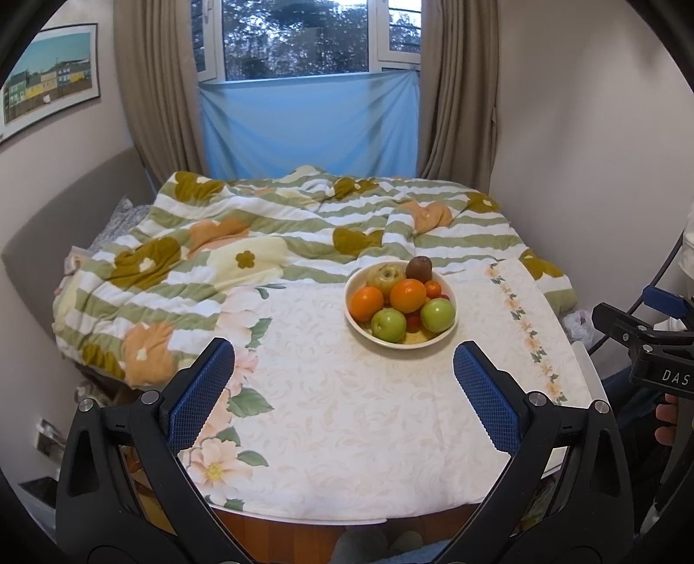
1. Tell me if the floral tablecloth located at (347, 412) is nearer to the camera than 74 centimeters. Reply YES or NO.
YES
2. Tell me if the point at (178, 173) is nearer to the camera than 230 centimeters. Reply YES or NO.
YES
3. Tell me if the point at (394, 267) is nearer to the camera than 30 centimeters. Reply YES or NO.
NO
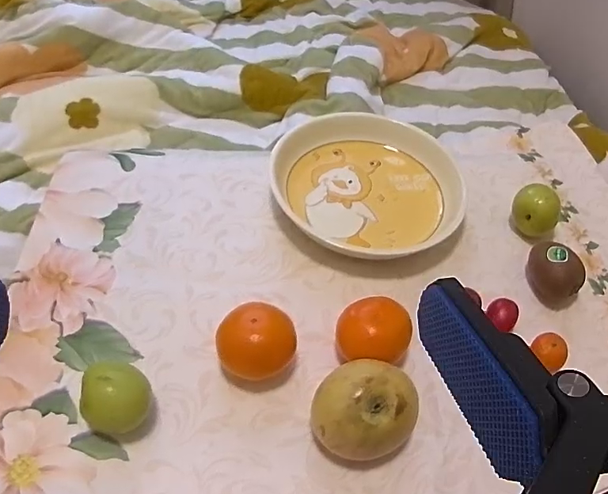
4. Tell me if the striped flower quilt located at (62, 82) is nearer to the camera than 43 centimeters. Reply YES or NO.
NO
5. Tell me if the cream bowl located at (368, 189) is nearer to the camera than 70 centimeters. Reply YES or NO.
YES
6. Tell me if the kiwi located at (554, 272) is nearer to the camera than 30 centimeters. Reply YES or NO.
NO
